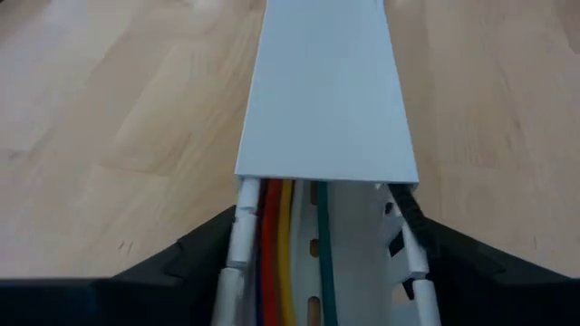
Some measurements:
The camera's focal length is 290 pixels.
closer one (point 497,73, point 176,201) - point 176,201
point 299,165 observed depth - 3 inches
Distance (point 299,165, point 337,238) - 2 inches
point 40,190 camera distance - 5 inches
distant one of point 150,227, point 538,99 - point 538,99
dist point 150,227 to point 538,99 - 8 inches
